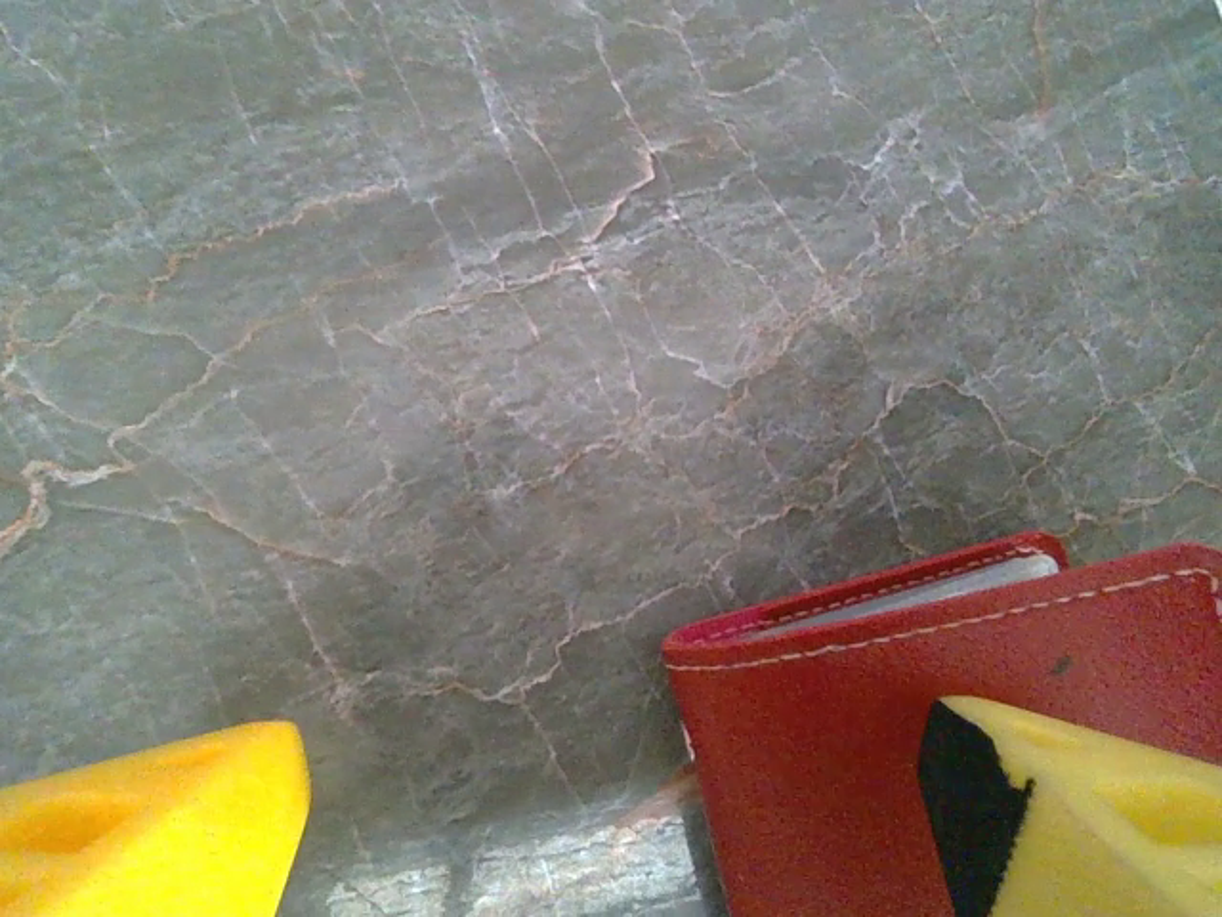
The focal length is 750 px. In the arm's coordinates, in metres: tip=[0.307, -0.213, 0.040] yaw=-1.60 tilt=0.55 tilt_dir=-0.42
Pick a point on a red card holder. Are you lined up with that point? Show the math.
Red card holder: at (804, 721)
Spot straight below the gripper: (573, 684)
Error right in the image ~ 0.028 m
Error up in the image ~ -0.001 m
Image right, in the arm's axes = (cos(yaw), sin(yaw)) = (cos(-1.60), sin(-1.60)) = (-0.029, -1.000)
Image up, in the arm's axes = (-sin(yaw), cos(yaw)) = (1.000, -0.029)
Move = error right * image right + error up * image up = 0.028 * (-0.029, -1.000) + (-0.001) * (1.000, -0.029) = (-0.002, -0.028) m
Target = tip + move = (0.307, -0.213) + (-0.002, -0.028) = (0.305, -0.241) m
Distance to move = sqrt((-0.002)**2 + (-0.028)**2) = 0.028 m
Lined up (within 0.02 m)? 0.028 >= 0.02, so no
